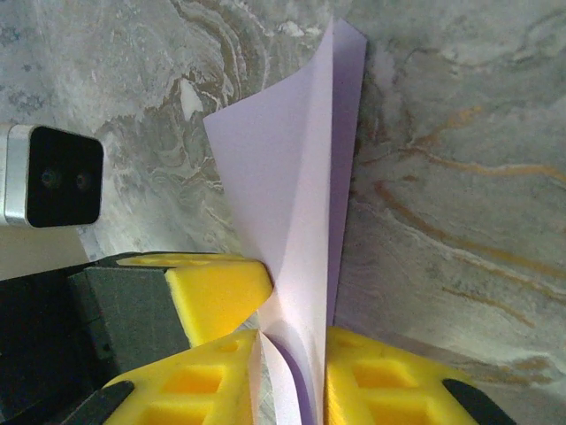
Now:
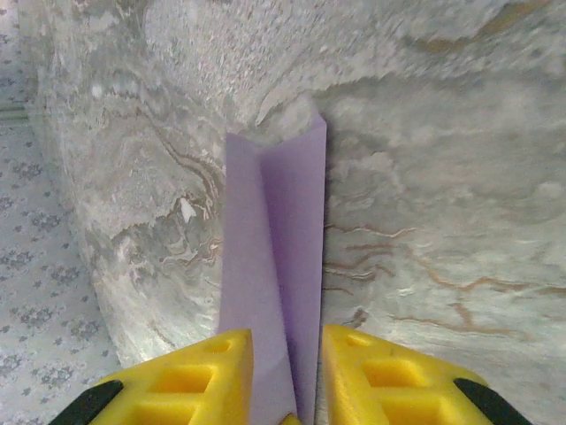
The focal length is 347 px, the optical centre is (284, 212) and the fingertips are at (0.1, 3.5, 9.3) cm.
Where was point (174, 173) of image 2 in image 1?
[174, 35]
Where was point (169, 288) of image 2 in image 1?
[158, 208]
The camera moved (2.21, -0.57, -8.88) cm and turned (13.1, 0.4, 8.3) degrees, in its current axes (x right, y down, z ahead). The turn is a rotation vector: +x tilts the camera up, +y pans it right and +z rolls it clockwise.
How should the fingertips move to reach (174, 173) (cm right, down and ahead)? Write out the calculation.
Same point in image 1: (174, 35)
Lens distortion: small
With the camera's turn undone = (174, 35) rotated by (-13.1, -0.4, -8.3) degrees = (163, 141)
Shift in y = 141 - 173 = -32 px
Pixels from centre = 141 - 212 = -71 px
Depth = (focal length * move down - pixels from centre * move ahead) / shift = (347 * (-0.57) - (-71) * (-8.88)) / (-32) = (-197.79 - 630.48) / (-32) = -828.27 / (-32) = 25.9 cm
Right of the camera = (x - centre x) * depth / focal length = (174 - 284) * 25.9 / 347 = -8.2 cm
Down from the camera = (y - centre y) * depth / focal length = (173 - 212) * 25.9 / 347 = -2.9 cm
From the fingertips = (right, down, depth) - fingertips = (-8.2, -2.9, 25.9) - (0.1, 3.5, 9.3) = (-8.3, -6.4, 16.6) cm
Between the fingers? no
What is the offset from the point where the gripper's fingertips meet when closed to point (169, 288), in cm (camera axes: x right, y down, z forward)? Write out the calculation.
Same point in image 1: (158, 208)
Lens distortion: small
With the camera's turn undone = (158, 208) rotated by (-13.1, -0.4, -8.3) degrees = (158, 308)
Shift in y = 308 - 288 = 20 px
Pixels from centre = 308 - 212 = 96 px
Depth = (focal length * move down - pixels from centre * move ahead) / shift = (347 * (-0.57) - 96 * (-8.88)) / 20 = (-197.79 - (-852.48)) / 20 = 654.69 / 20 = 32.7 cm
Right of the camera = (x - centre x) * depth / focal length = (169 - 284) * 32.7 / 347 = -10.8 cm
Down from the camera = (y - centre y) * depth / focal length = (288 - 212) * 32.7 / 347 = 7.2 cm
From the fingertips = (right, down, depth) - fingertips = (-10.8, 7.2, 32.7) - (0.1, 3.5, 9.3) = (-10.9, 3.7, 23.4) cm
Between the fingers? no
